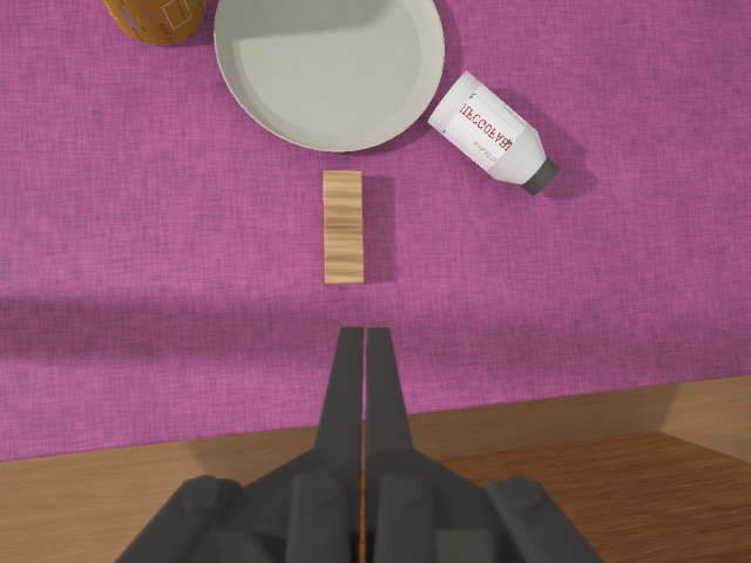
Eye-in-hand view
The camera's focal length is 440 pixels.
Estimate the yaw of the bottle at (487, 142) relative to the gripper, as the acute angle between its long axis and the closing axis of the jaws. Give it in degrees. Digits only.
38
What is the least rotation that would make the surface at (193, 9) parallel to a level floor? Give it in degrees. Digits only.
90
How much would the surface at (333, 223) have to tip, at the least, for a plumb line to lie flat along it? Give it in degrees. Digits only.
90
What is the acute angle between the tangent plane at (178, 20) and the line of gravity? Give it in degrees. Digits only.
0
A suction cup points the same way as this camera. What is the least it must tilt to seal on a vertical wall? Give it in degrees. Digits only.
81
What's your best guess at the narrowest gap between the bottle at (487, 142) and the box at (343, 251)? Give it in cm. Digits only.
7
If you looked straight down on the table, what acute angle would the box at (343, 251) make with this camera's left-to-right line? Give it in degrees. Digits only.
89
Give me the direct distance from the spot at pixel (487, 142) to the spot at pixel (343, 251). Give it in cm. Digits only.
14
